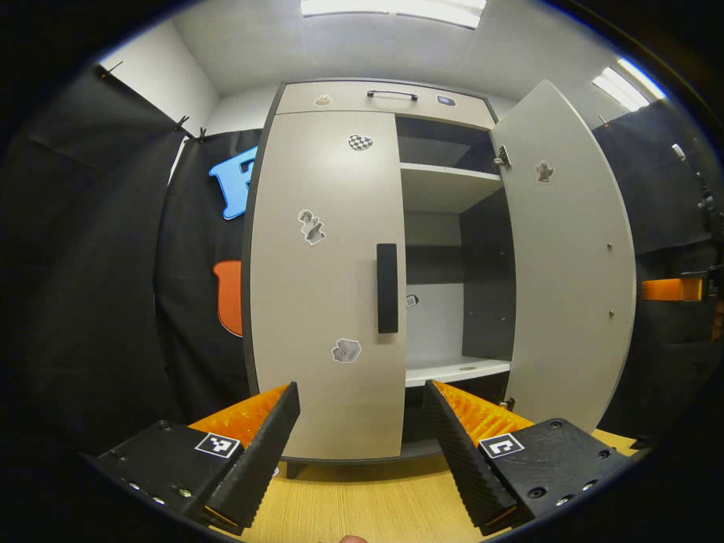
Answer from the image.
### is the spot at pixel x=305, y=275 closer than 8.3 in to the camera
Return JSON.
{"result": false}

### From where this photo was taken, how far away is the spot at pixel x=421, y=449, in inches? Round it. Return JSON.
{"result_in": 15}

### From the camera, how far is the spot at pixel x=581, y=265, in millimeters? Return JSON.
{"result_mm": 263}

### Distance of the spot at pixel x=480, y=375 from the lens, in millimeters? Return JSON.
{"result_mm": 434}

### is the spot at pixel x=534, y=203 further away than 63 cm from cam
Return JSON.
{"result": false}

